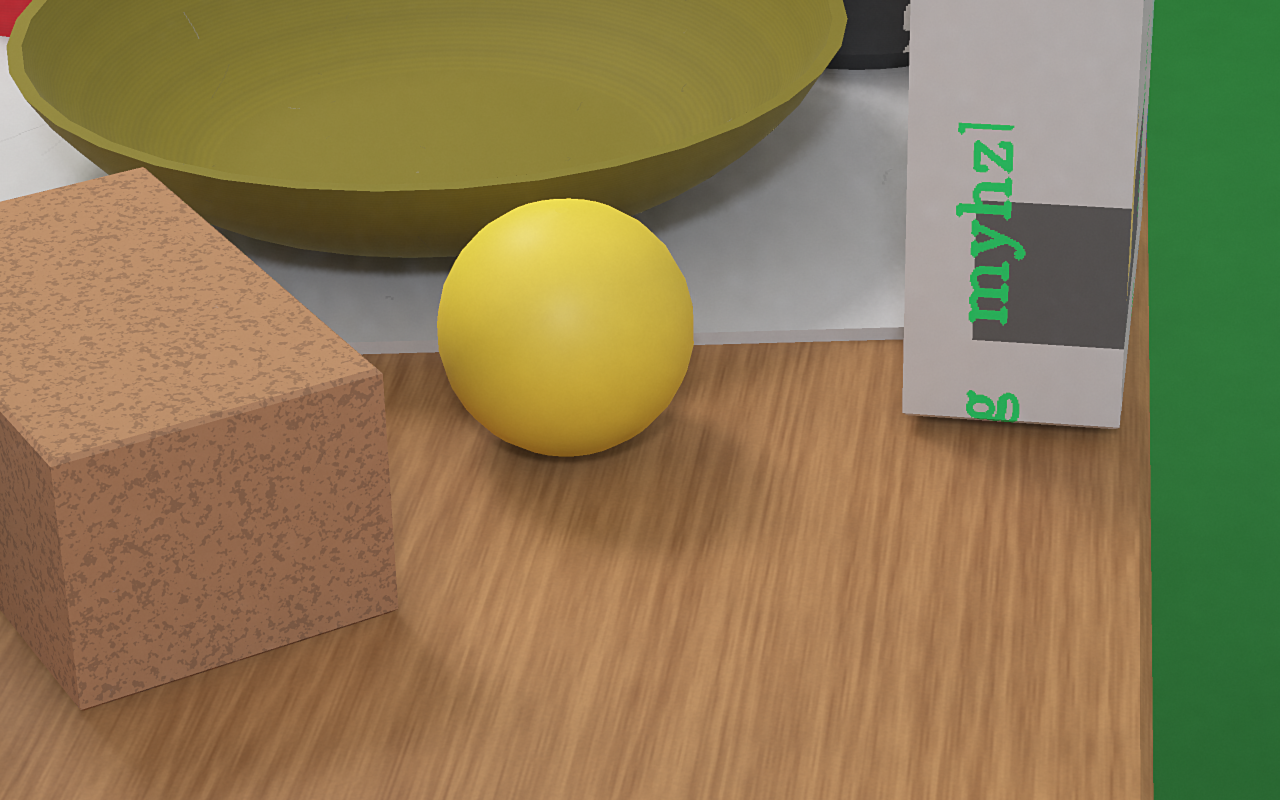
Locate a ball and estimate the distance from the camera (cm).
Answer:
(565,327), 52.8 cm

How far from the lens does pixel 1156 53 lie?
2.73 metres

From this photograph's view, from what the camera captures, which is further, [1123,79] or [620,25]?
[620,25]

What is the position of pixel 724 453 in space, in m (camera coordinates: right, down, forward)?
(0.015, 0.009, 0.556)

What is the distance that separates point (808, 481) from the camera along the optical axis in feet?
1.79

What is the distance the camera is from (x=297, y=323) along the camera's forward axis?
50.5cm

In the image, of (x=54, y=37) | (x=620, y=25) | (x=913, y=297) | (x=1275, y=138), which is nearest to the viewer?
(x=913, y=297)

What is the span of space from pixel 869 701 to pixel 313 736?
8.4 cm

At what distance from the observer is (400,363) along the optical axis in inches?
23.17

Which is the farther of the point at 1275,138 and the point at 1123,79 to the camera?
the point at 1275,138

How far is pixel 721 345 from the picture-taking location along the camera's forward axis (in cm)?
59.2

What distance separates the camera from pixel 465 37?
0.70 m

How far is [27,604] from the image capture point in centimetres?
49.8

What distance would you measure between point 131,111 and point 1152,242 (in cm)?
181.0

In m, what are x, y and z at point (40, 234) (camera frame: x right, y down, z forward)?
(-0.101, -0.028, 0.537)

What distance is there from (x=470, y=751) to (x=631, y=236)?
0.343ft

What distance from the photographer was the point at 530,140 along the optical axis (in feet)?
2.17
